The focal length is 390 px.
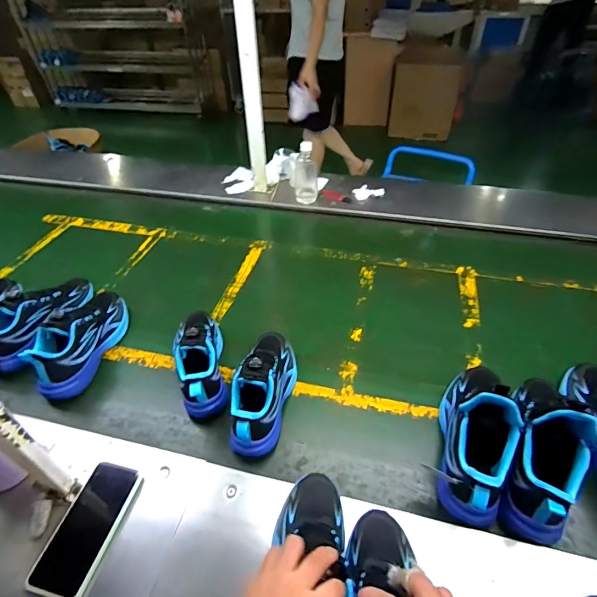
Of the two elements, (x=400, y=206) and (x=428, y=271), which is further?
(x=400, y=206)

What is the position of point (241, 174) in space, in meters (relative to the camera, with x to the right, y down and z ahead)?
(-0.192, -0.414, 1.288)

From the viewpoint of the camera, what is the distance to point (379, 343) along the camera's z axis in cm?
77.7

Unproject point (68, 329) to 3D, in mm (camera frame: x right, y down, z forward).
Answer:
(-405, 54, 680)

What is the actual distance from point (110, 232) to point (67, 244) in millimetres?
115

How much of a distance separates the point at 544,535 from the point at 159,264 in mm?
922

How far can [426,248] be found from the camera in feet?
3.274

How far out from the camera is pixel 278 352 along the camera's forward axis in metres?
0.697

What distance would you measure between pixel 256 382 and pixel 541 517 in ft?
1.342

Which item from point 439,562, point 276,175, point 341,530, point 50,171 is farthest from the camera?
point 50,171

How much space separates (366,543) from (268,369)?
270 millimetres

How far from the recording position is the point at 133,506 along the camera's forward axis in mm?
547

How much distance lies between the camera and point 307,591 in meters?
0.346

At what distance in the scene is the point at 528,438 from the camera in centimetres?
51.3

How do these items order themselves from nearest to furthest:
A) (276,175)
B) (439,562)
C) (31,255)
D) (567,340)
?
(439,562) < (567,340) < (31,255) < (276,175)

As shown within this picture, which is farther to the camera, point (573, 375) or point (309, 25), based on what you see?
point (309, 25)

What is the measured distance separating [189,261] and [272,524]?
0.672 metres

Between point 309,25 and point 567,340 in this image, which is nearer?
point 567,340

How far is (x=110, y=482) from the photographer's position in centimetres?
54.8

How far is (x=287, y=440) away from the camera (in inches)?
24.68

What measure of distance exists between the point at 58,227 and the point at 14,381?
548 millimetres

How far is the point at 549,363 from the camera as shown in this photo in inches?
27.68

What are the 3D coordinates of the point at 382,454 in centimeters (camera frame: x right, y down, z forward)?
(13.4, 24.8, 61.4)
